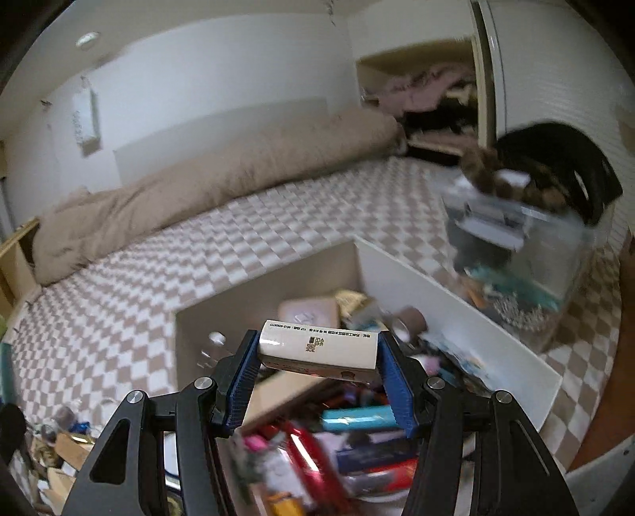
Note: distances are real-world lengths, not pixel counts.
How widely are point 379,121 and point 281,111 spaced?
50.2 centimetres

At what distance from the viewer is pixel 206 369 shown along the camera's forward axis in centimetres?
24.1

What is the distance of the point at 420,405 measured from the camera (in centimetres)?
6.6

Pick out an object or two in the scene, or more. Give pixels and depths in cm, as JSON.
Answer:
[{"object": "cream carton", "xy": [317, 351], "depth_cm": 10.0}, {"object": "white box", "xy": [457, 314], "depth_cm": 20.5}]

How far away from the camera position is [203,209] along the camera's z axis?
83.7 cm

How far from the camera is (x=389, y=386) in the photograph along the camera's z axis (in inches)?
3.49

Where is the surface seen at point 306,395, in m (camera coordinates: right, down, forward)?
(-0.013, 0.114, 0.210)

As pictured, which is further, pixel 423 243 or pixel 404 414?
pixel 423 243

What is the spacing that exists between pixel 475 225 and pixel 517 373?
0.16m

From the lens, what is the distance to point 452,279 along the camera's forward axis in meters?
0.35

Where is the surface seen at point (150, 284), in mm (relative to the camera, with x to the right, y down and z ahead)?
(-426, 28, 510)

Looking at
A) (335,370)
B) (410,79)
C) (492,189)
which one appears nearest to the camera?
(335,370)

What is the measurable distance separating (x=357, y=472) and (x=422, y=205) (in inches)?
26.20

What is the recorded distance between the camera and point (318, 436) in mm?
173

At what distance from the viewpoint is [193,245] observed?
642mm

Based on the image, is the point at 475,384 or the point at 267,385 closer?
the point at 475,384

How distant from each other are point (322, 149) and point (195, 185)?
520mm

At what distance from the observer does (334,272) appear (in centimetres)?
34.0
